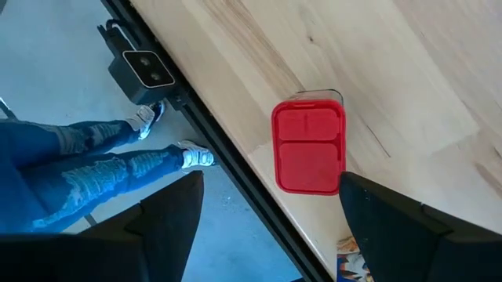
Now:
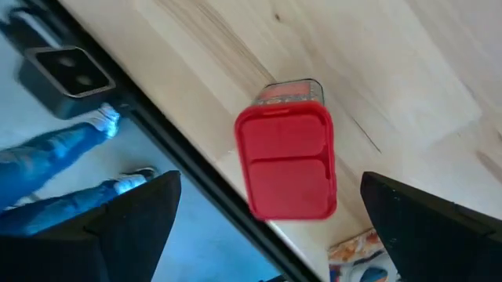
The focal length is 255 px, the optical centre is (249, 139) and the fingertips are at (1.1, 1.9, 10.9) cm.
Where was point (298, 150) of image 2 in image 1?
[318, 135]
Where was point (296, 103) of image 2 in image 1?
[320, 100]
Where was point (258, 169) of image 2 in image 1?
[286, 148]
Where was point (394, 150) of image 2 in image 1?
[402, 157]
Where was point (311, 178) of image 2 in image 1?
[326, 158]
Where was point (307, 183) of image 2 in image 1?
[322, 163]
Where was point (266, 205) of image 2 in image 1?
[289, 179]
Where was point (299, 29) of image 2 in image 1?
[328, 50]
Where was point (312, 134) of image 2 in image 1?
[330, 123]
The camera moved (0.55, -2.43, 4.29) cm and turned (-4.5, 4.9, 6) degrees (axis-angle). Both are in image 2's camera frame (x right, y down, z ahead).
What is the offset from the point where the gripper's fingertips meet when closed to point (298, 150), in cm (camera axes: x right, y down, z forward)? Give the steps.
Match in image 1: (318, 135)
Lens distortion: small
Without the rotation = (318, 135) rotated by (4.5, -4.9, -6) degrees = (294, 109)
Parallax in y = 109 − 150 = -41 px
Pixels from centre = 109 − 139 = -30 px
Depth = (focal length × move down − pixels from centre × move ahead) / parallax = (255 × (-2.43) − (-30) × 4.29) / (-41) = (-619.65 − (-128.7)) / (-41) = -490.95 / (-41) = 12.0 cm
Right of the camera = (x − centre x) × depth / focal length = (298 − 249) × 12.0 / 255 = 2.3 cm
Down from the camera = (y − centre y) × depth / focal length = (150 − 139) × 12.0 / 255 = 0.5 cm
From the fingertips = (right, down, depth) − fingertips = (2.3, 0.5, 12.0) − (1.1, 1.9, 10.9) = (1.2, -1.4, 1.1) cm
If I closed now, would that point be between the fingertips? maybe
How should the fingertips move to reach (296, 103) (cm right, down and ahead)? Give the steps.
Match in image 1: (320, 100)
Lens distortion: small
Without the rotation = (320, 100) rotated by (4.5, -4.9, -6) degrees = (293, 74)
Parallax in y = 74 − 103 = -29 px
Pixels from centre = 74 − 139 = -65 px
Depth = (focal length × move down − pixels from centre × move ahead) / parallax = (255 × (-2.43) − (-65) × 4.29) / (-29) = (-619.65 − (-278.85)) / (-29) = -340.8 / (-29) = 11.8 cm
Right of the camera = (x − centre x) × depth / focal length = (296 − 249) × 11.8 / 255 = 2.2 cm
Down from the camera = (y − centre y) × depth / focal length = (103 − 139) × 11.8 / 255 = -1.7 cm
From the fingertips = (right, down, depth) − fingertips = (2.2, -1.7, 11.8) − (1.1, 1.9, 10.9) = (1.1, -3.6, 0.9) cm
If I closed now, would that point be between the fingertips? no
